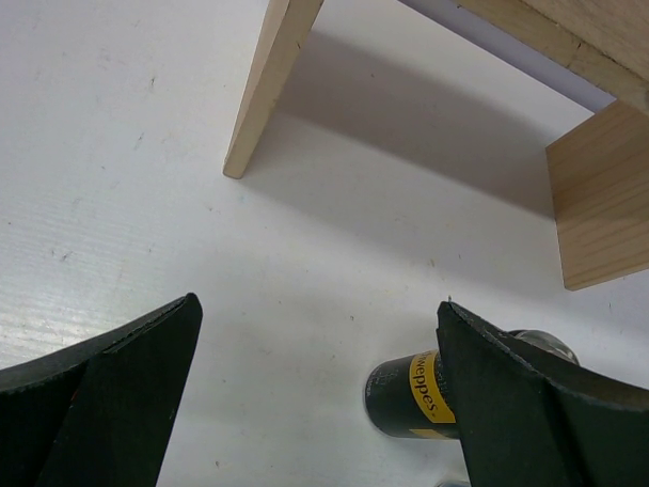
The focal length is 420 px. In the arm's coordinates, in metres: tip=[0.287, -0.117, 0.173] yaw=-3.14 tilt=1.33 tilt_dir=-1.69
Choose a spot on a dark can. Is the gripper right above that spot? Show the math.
Dark can: pixel (405, 392)
Going straight down, the gripper lands at: (220, 372)
Gap right in the picture: about 0.107 m
Gap up in the picture: about -0.012 m
Picture right, in the arm's axes = (cos(yaw), sin(yaw)) = (cos(-3.14), sin(-3.14)) = (-1.000, -0.002)
Picture up, in the arm's axes = (-sin(yaw), cos(yaw)) = (0.002, -1.000)
Move = gap right * picture right + gap up * picture up = 0.107 * (-1.000, -0.002) + (-0.012) * (0.002, -1.000) = (-0.107, 0.012) m
New position = tip + move = (0.287, -0.117) + (-0.107, 0.012) = (0.180, -0.105) m
Length of the move = sqrt((-0.107)^2 + 0.012^2) = 0.108 m
Lined up (within 0.02 m)? 0.108 >= 0.02, so no
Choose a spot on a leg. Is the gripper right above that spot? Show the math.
Leg: pixel (614, 166)
Going straight down, the gripper lands at: (220, 372)
Gap right in the picture: about 0.368 m
Gap up in the picture: about 0.233 m
Picture right, in the arm's axes = (cos(yaw), sin(yaw)) = (cos(-3.14), sin(-3.14)) = (-1.000, -0.002)
Picture up, in the arm's axes = (-sin(yaw), cos(yaw)) = (0.002, -1.000)
Move = gap right * picture right + gap up * picture up = 0.368 * (-1.000, -0.002) + 0.233 * (0.002, -1.000) = (-0.368, -0.234) m
New position = tip + move = (0.287, -0.117) + (-0.368, -0.234) = (-0.081, -0.351) m
Length of the move = sqrt((-0.368)^2 + (-0.234)^2) = 0.436 m
Lined up (within 0.02 m)? 0.436 >= 0.02, so no
